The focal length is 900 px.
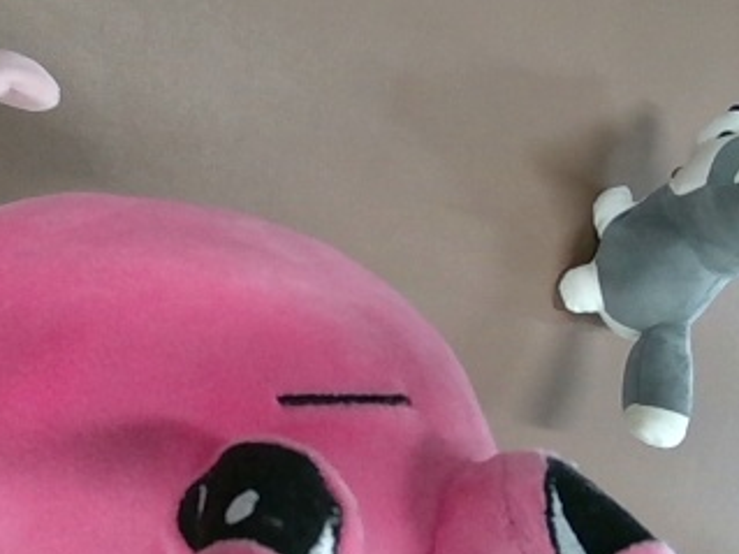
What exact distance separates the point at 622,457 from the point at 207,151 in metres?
0.530

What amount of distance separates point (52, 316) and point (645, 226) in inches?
23.49

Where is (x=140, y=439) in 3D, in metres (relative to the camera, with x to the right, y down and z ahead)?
(-0.047, 0.033, 0.179)

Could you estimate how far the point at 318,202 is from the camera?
59.1 cm

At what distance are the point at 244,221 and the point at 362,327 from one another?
0.145 ft

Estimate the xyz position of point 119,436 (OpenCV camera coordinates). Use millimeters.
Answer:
(-51, 32, 178)

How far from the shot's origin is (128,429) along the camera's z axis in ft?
0.588

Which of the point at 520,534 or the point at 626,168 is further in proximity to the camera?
the point at 626,168

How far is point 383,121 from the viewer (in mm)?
611

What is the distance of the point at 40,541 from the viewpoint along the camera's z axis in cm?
16.9

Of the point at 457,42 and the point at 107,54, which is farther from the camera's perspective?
the point at 457,42

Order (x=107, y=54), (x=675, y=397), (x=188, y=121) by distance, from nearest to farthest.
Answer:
(x=107, y=54)
(x=188, y=121)
(x=675, y=397)

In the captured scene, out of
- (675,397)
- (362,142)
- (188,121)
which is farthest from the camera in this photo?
(675,397)

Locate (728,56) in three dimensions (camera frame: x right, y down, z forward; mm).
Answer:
(321, -195, 832)

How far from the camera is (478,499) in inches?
7.33

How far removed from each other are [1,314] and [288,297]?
6.1 cm

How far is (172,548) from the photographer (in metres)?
0.147

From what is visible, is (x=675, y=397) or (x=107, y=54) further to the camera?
(x=675, y=397)

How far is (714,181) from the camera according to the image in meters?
0.668

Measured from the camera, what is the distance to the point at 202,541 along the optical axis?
0.457 ft

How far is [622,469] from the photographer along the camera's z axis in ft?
2.833

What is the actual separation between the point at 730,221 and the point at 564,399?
0.707 ft

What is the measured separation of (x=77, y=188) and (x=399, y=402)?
34.7 cm
